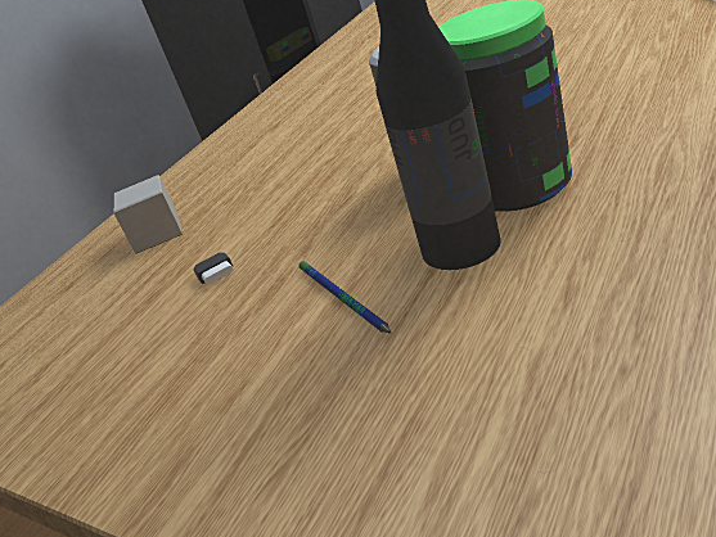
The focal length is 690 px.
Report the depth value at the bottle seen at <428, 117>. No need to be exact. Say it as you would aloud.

Forty-five centimetres

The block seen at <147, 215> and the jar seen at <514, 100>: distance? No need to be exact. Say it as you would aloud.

Thirty-eight centimetres

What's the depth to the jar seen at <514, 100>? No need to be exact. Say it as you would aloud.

Fifty-one centimetres

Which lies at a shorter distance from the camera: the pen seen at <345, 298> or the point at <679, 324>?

The point at <679, 324>

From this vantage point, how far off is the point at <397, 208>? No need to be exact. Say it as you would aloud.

Sixty-two centimetres

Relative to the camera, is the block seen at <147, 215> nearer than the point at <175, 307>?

No

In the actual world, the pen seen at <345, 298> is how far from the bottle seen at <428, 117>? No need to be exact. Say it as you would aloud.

Fifteen centimetres

